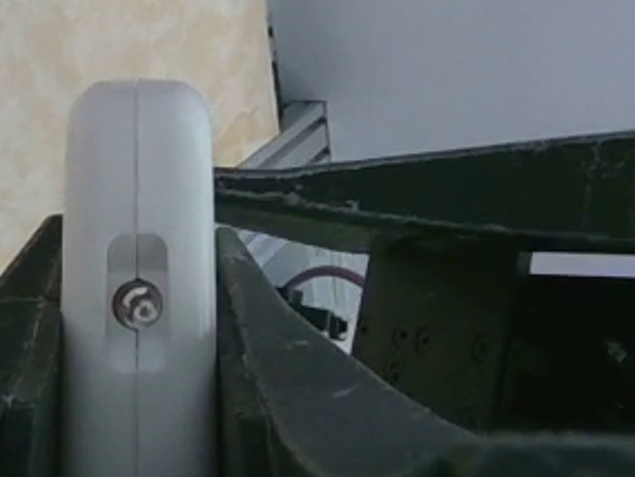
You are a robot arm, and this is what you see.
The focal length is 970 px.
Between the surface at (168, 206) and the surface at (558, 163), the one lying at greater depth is the surface at (558, 163).
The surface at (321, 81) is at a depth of 0.829 m.
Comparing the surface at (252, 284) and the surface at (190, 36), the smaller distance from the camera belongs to the surface at (252, 284).
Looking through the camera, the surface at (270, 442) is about 0.079 m away.
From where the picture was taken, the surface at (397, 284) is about 0.236 m away.
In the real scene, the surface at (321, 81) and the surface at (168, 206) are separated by 0.734 m, point to point.
